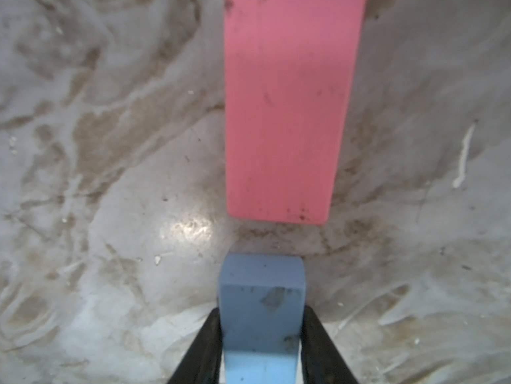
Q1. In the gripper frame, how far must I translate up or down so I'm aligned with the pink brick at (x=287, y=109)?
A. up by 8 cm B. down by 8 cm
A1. A

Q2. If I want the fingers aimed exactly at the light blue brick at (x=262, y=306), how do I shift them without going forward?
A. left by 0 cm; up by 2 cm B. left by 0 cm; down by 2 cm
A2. A

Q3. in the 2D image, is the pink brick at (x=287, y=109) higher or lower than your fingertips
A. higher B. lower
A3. A

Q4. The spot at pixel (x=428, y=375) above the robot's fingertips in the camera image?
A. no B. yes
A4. A

